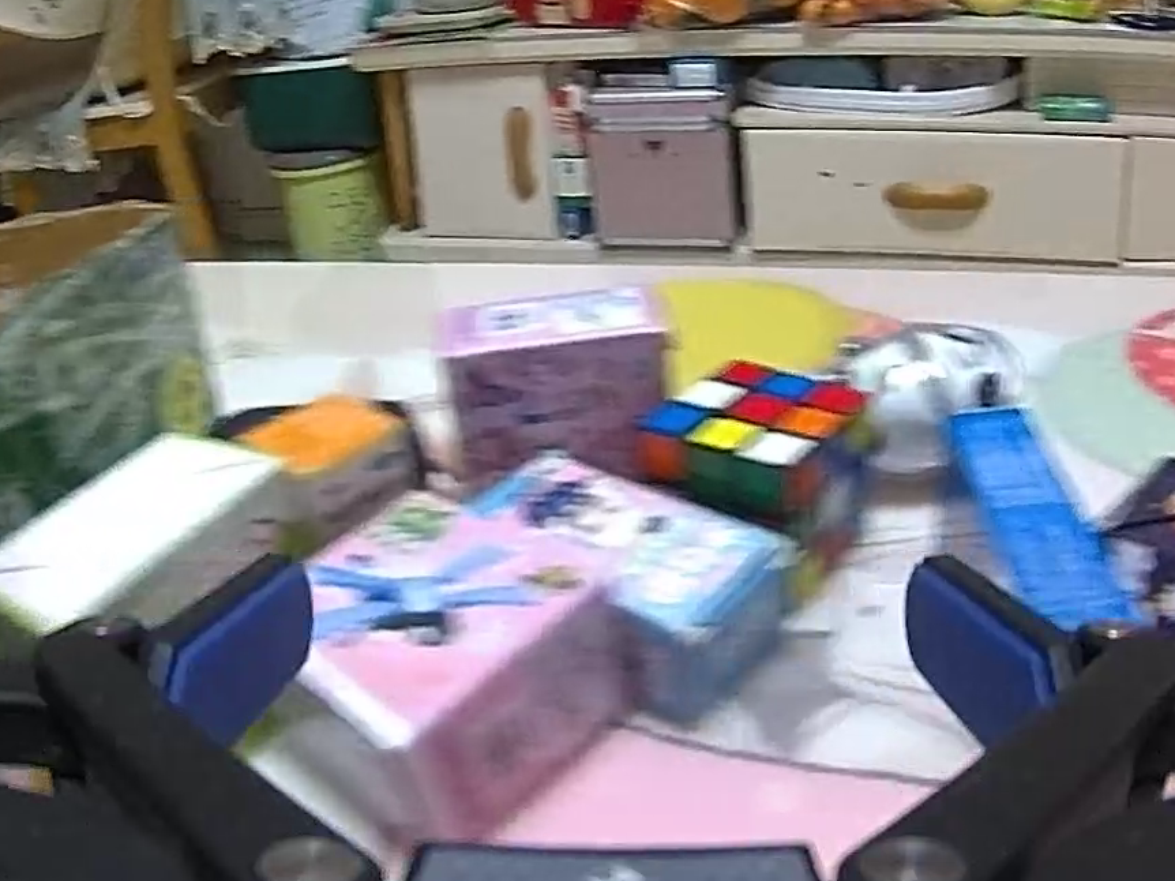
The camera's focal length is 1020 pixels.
### Which one is closer up, the lavender cartoon carton at column 539, row 374 or the cardboard box at column 698, row 583?
The cardboard box.

### Width across the lavender cartoon carton at column 539, row 374, please.
63 mm.

